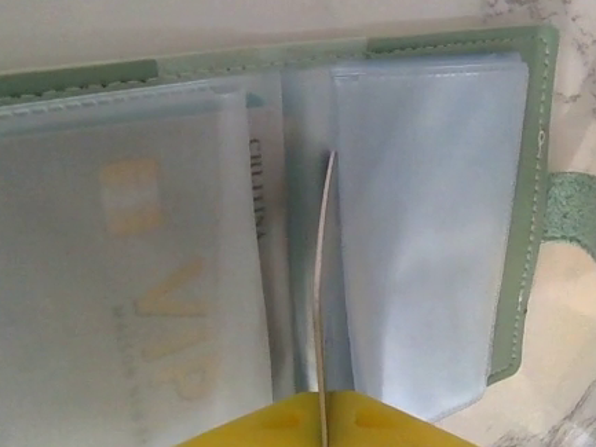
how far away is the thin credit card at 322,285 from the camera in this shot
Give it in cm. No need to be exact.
about 11 cm

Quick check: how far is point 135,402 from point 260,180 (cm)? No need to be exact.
about 5 cm

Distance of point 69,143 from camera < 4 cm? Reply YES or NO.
NO

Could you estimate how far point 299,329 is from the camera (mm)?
about 117 mm

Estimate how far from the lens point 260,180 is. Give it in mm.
about 103 mm

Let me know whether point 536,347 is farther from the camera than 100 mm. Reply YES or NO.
YES

